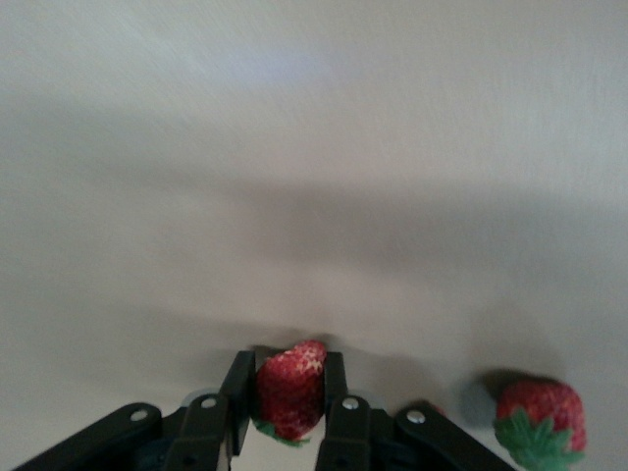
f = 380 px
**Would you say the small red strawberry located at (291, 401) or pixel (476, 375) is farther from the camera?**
pixel (476, 375)

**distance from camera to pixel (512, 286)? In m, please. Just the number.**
0.151

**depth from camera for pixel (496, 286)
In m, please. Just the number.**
0.152

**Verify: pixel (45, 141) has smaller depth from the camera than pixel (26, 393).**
Yes

